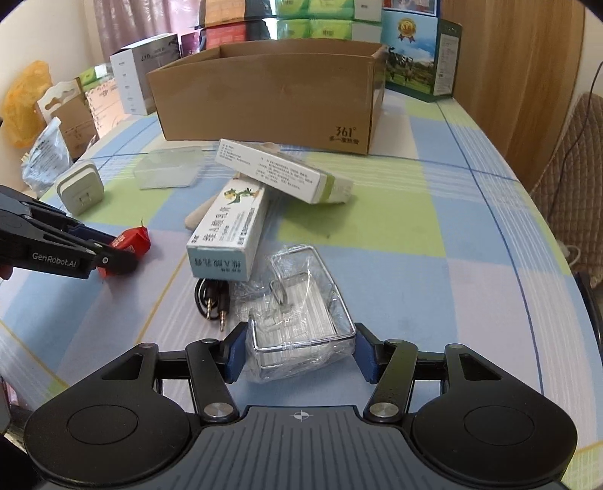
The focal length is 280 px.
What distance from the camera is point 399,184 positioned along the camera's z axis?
0.948 feet

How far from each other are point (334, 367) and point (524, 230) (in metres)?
0.257

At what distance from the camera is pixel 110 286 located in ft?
0.687

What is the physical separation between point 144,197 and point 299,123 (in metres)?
0.212

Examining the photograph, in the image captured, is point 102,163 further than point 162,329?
Yes

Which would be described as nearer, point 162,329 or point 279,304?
point 279,304

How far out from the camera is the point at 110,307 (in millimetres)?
194

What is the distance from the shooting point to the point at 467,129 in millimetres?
403

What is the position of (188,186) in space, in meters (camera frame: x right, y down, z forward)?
(-0.133, -0.087, 0.305)

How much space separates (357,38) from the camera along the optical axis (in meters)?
0.414

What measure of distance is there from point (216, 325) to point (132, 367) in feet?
0.363

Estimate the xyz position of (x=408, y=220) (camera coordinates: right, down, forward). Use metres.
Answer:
(0.101, -0.038, 0.250)

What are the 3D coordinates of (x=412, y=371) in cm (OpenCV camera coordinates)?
(3.3, 3.3, 7.4)

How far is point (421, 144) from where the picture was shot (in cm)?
35.5

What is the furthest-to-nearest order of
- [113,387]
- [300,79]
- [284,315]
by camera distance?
[300,79] > [284,315] > [113,387]

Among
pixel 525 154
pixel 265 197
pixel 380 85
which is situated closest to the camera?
pixel 265 197

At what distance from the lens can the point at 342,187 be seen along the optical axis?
0.242 m

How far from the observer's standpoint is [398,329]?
178 millimetres

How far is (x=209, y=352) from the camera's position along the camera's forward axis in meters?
0.088

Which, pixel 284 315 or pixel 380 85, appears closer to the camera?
pixel 284 315

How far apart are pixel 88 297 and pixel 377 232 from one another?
0.269 meters

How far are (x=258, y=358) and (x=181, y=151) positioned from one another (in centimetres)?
36.0

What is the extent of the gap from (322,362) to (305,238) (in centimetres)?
13.0
